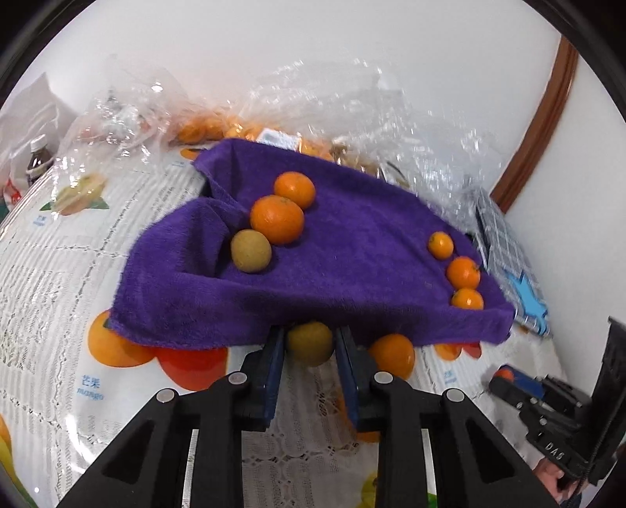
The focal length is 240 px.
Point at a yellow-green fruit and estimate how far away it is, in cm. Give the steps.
Pixel: (250, 249)
Opposite edges: (248, 229), (253, 273)
Apparent size = √((253 - 248)² + (273 - 229)²) = 44 px
Physical size ≈ 2.8 cm
Distance = focal length × physical size / apparent size = 240 × 2.8 / 44 = 15.3 cm
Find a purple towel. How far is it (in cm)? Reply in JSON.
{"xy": [359, 267], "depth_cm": 20.5}
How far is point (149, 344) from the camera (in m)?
0.10
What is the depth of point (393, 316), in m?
0.14
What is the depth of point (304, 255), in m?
0.19
